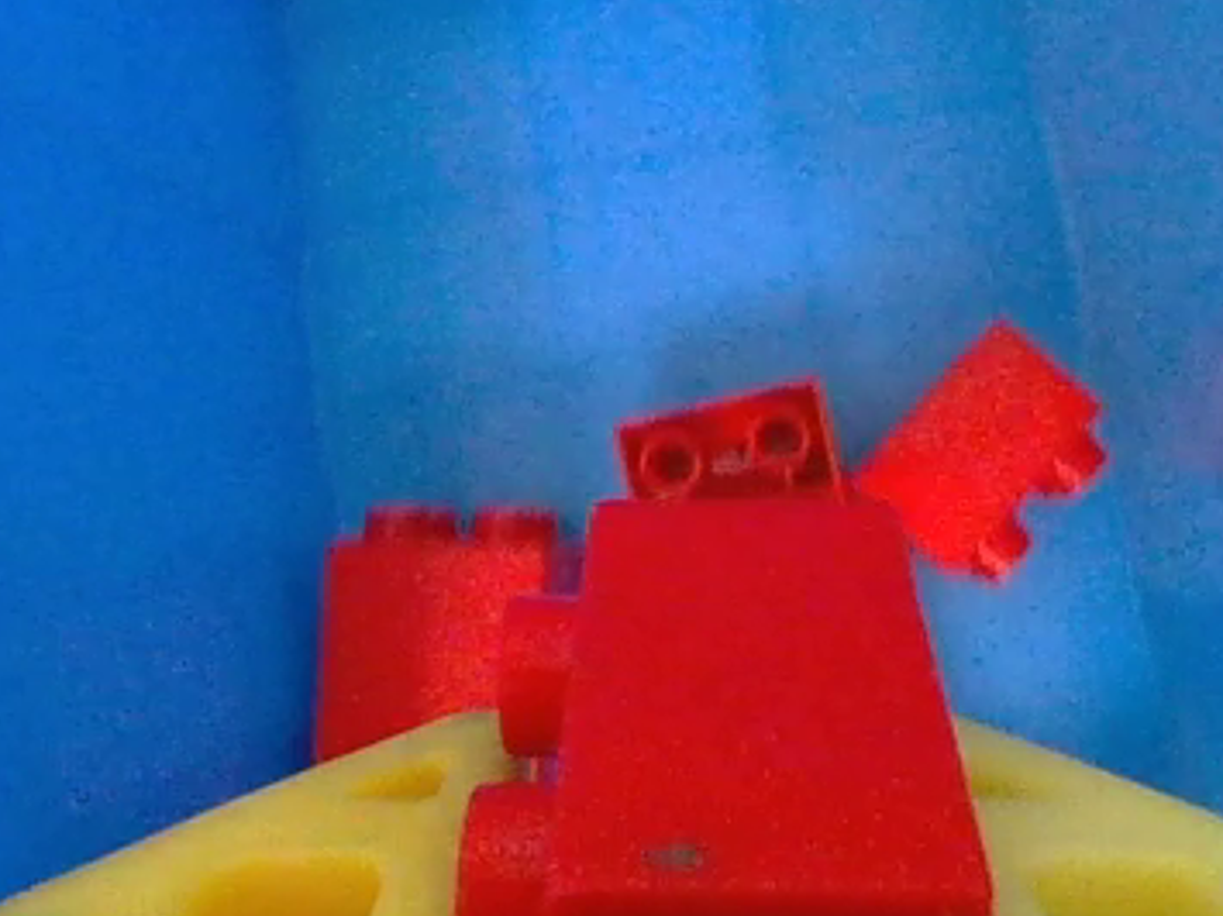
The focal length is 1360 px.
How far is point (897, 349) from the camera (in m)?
0.218
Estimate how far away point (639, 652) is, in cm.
7.4
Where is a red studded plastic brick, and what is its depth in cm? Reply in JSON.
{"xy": [759, 442], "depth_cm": 19.9}
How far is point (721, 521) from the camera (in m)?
0.085
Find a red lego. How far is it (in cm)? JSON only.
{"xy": [745, 893], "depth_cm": 5.9}
